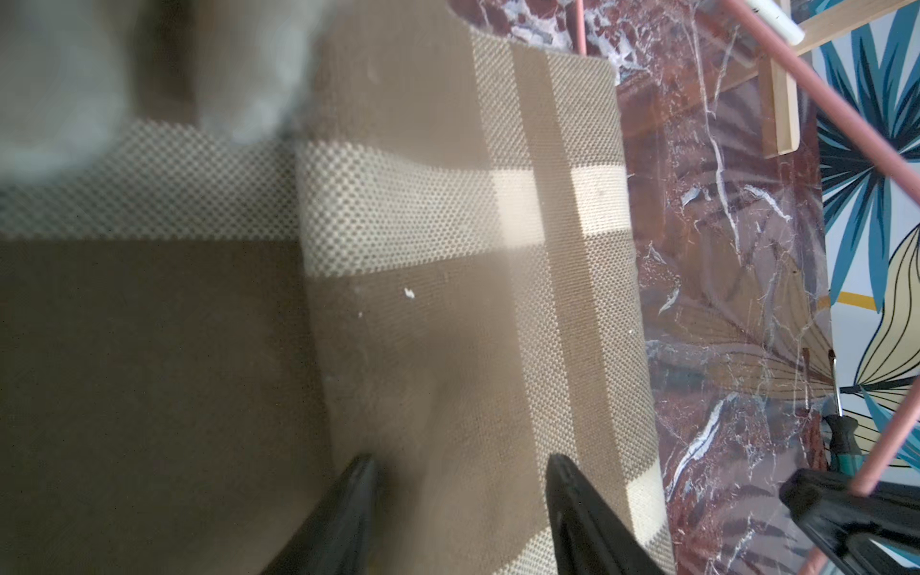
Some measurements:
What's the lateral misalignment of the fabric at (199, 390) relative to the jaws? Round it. From here, 3 inches to the left.
